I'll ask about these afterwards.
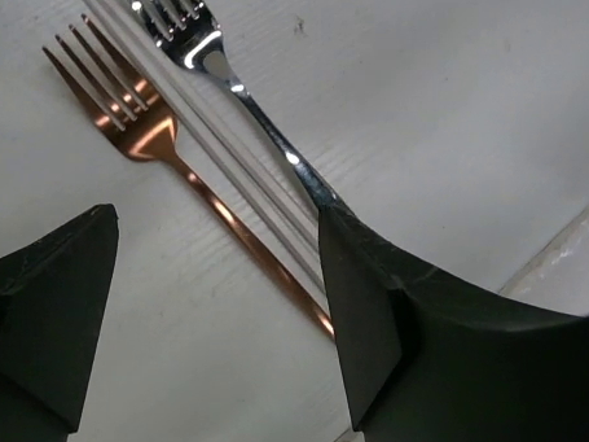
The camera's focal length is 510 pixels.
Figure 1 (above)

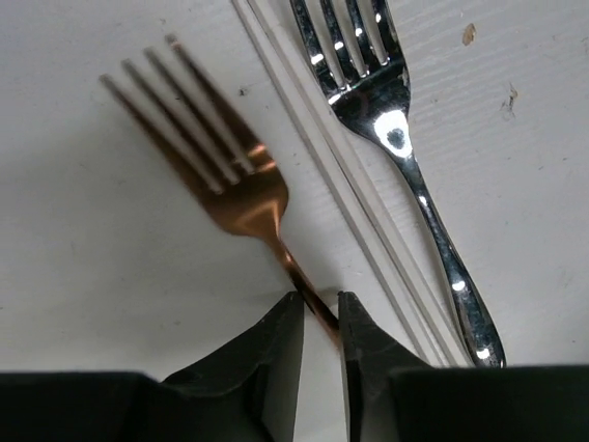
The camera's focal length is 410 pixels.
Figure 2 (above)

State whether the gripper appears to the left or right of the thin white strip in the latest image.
left
